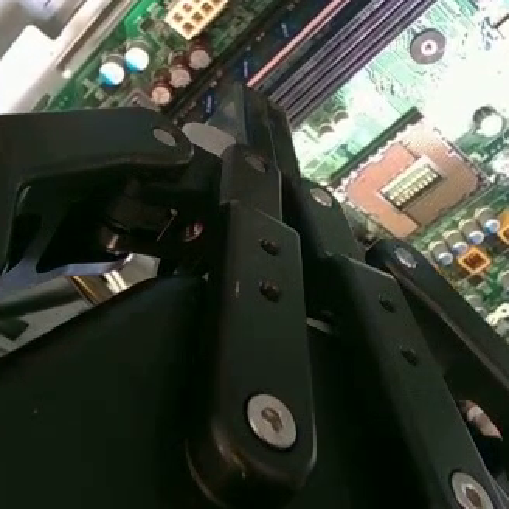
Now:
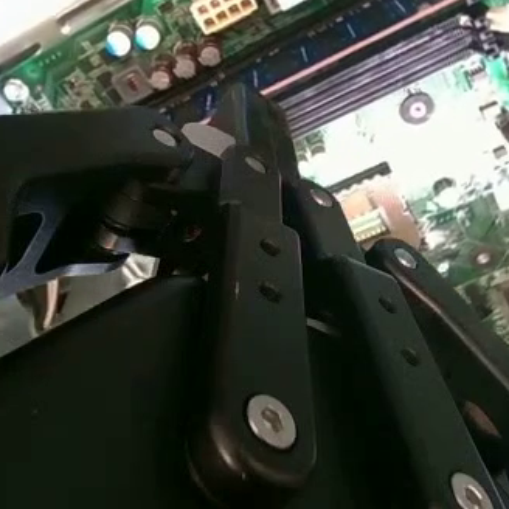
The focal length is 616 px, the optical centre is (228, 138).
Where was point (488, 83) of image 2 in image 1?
out of view
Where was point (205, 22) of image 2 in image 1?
[184, 28]
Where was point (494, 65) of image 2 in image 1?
out of view
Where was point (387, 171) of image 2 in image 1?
[418, 118]
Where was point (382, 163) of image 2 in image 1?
[411, 110]
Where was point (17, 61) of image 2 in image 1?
hidden
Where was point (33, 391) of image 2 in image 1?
on the gripper
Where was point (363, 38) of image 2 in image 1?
out of view
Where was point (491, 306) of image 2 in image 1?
out of view
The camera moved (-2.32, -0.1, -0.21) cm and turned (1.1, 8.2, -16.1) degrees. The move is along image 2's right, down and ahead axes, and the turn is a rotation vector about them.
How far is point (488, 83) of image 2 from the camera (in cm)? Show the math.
Same point in image 1: out of view, so can't triangulate
Depth by eye ≈ 20.6 cm
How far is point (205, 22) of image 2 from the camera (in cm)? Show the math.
Same point in image 1: (184, 28)
Lens distortion: small
Corrected for the turn = (184, 28) rotated by (-1.1, -8.2, 16.1) degrees = (127, 18)
Shift in x = 127 - 205 = -78 px
Pixels from centre = 127 - 228 = -101 px
Depth = (focal length × move right - pixels from centre × move ahead) / shift = (616 × (-2.32) - (-101) × (-0.21)) / (-78) = (-1429.12 - 21.21) / (-78) = -1450.33 / (-78) = 18.6 cm
